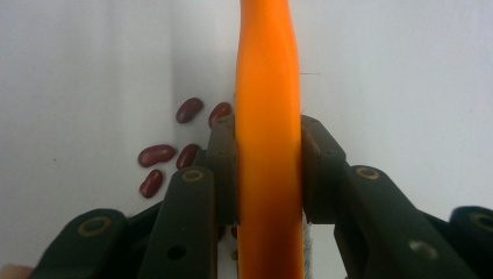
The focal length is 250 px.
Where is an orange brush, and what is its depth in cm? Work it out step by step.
Location: (268, 116)
Opposite edges: (236, 140), (300, 139)
Span in pixels = √((300 − 236)² + (140 − 139)²) = 64 px
Physical span ≈ 1.8 cm
Depth = focal length × physical span ÷ span in pixels = 250 × 1.8 ÷ 64 = 7.0 cm
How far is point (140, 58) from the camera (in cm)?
12.0
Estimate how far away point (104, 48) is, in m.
0.114
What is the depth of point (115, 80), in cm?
11.5
